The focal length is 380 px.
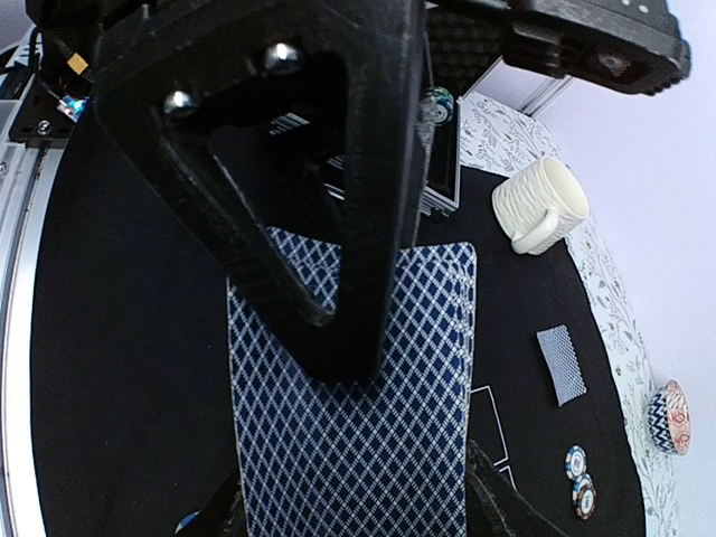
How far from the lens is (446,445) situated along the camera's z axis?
7.4 centimetres

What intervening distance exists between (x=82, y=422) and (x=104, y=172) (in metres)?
0.175

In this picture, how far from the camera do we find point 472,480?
7.1cm

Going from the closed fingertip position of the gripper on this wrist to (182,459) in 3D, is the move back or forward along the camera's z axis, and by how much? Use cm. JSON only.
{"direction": "forward", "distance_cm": 9.2}

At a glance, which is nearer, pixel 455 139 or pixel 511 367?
pixel 511 367

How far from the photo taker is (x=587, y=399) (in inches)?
14.89

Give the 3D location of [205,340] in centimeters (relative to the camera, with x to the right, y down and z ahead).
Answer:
(-9.8, 4.7, 22.5)

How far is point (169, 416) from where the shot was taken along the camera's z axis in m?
0.193

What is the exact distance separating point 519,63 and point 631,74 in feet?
0.112

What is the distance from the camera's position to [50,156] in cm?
21.6

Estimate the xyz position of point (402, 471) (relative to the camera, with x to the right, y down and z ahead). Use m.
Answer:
(0.009, 0.046, 0.076)

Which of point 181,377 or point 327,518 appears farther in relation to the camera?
point 181,377

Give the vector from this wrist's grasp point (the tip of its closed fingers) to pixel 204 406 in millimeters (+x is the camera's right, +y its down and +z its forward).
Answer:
(-95, 32, 113)

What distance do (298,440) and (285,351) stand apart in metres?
0.019

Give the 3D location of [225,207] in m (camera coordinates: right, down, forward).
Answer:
(-0.025, -0.011, 0.068)

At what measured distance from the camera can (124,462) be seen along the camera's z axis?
16.8cm

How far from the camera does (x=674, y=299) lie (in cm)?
48.1

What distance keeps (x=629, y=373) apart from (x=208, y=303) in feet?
1.868

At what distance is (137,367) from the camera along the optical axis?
19.6 cm

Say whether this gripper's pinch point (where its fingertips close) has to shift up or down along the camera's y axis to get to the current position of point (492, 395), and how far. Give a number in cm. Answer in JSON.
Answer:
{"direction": "down", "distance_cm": 6.3}

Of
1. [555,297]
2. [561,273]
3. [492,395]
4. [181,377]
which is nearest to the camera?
[181,377]

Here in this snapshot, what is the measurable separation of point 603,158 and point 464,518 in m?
0.730

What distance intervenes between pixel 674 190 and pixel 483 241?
0.409m

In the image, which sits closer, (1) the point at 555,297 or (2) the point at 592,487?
(2) the point at 592,487

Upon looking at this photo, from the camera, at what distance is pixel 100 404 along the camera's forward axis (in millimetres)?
175

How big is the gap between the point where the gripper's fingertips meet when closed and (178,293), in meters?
0.184

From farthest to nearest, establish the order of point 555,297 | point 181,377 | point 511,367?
point 555,297 → point 511,367 → point 181,377
